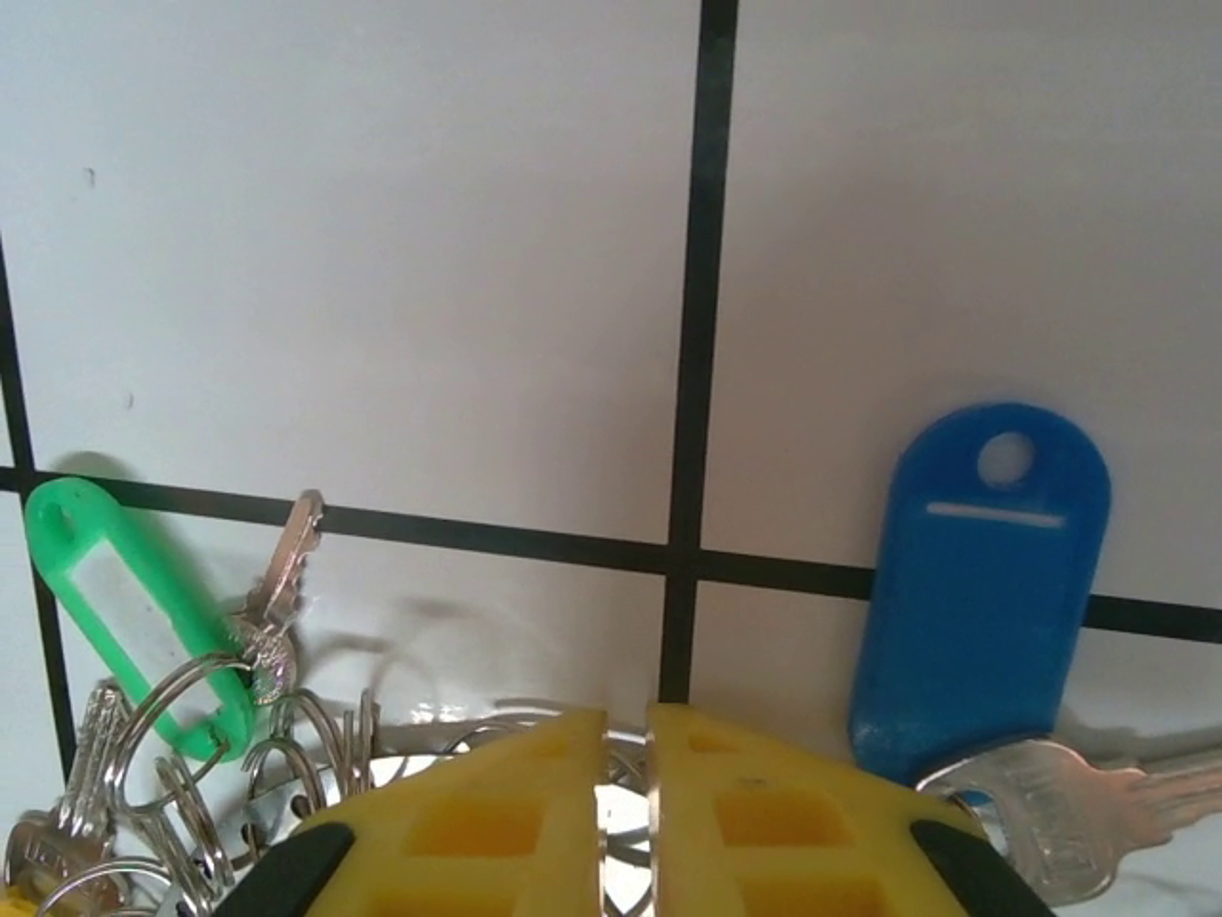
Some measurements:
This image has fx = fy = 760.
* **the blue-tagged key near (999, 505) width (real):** 2 centimetres
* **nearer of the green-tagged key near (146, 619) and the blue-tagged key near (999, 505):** the blue-tagged key
